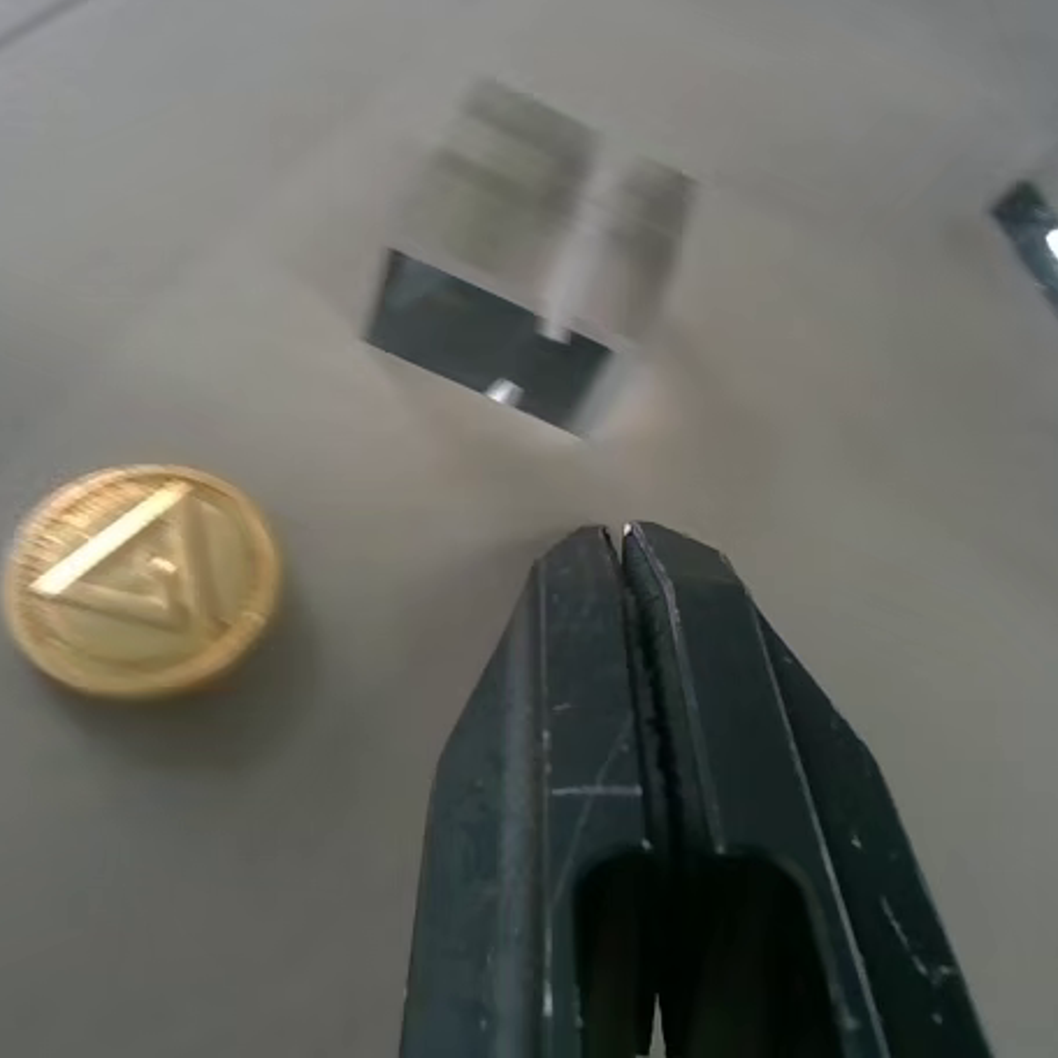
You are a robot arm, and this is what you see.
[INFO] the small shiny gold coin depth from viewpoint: 9.6 cm.
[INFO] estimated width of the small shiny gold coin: 2.8 cm.
